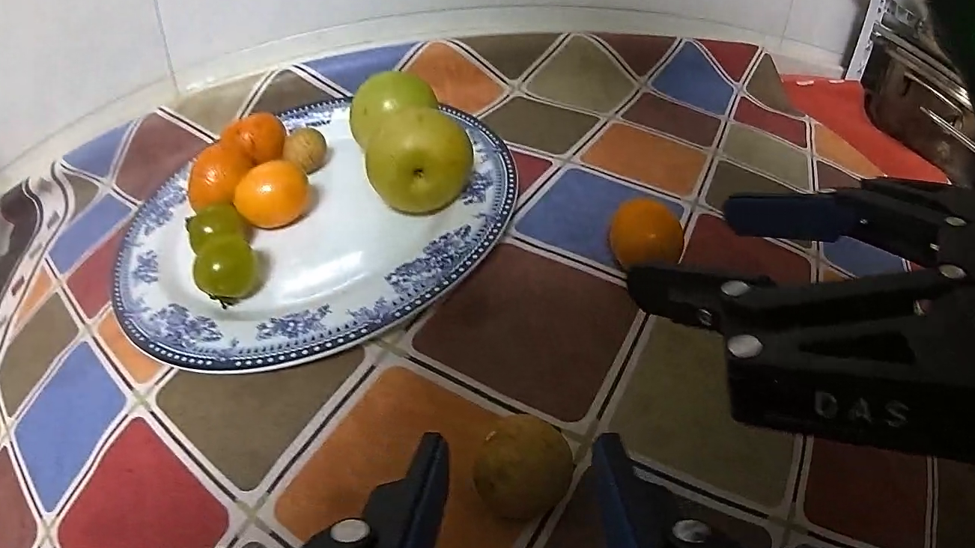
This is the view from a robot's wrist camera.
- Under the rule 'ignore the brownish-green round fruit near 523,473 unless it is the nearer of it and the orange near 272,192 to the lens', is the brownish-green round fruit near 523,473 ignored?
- no
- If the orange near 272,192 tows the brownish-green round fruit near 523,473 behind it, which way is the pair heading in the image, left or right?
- left
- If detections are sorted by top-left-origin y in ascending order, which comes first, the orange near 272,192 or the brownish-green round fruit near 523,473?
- the orange
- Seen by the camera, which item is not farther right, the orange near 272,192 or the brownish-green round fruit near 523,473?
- the orange
